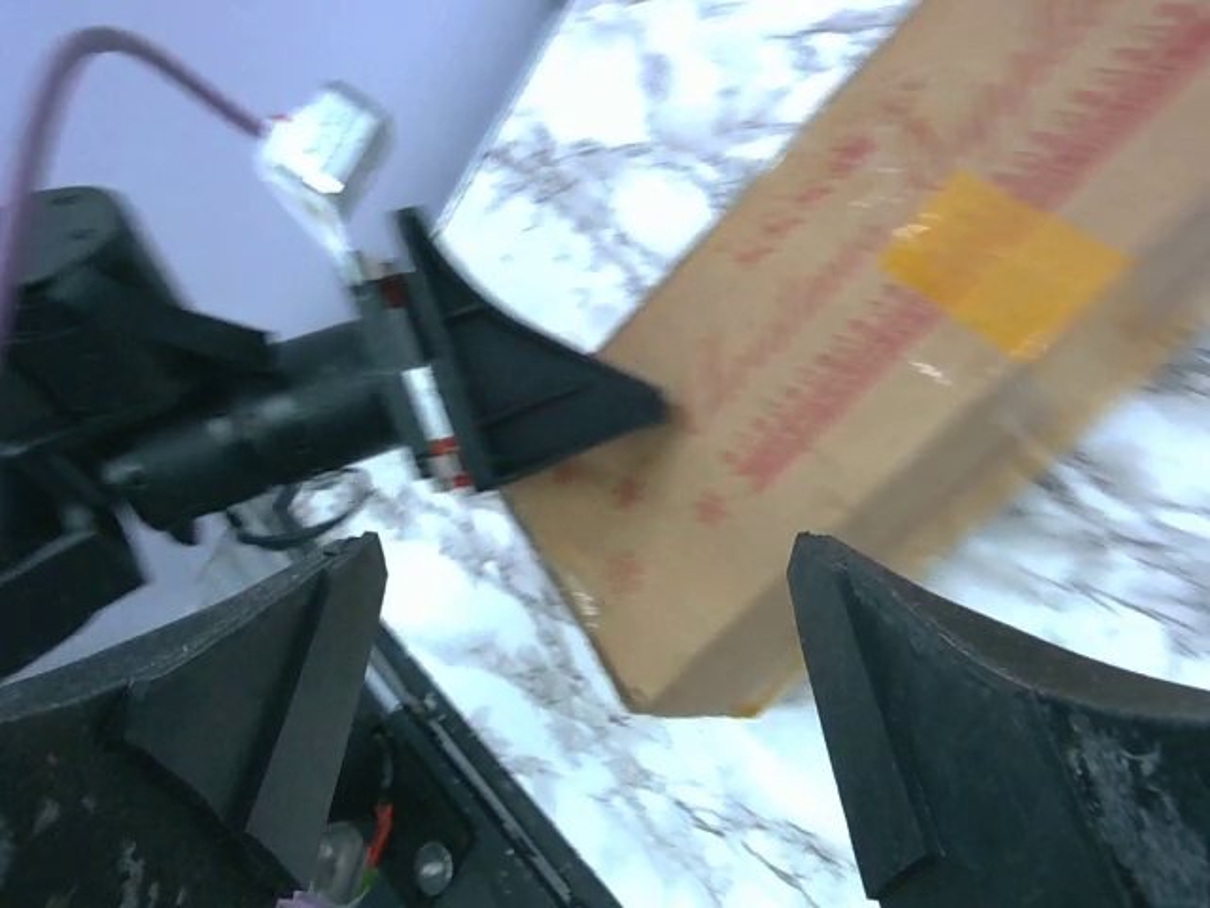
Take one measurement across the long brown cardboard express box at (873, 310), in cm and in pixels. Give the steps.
True size ≈ 17.7 cm
Opposite edges: (747, 193), (1044, 469)
Apparent size = sqrt((1044 - 747)^2 + (469 - 193)^2) = 405 px
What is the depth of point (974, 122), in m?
0.26
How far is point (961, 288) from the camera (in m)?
0.25
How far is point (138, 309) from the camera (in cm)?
22.8
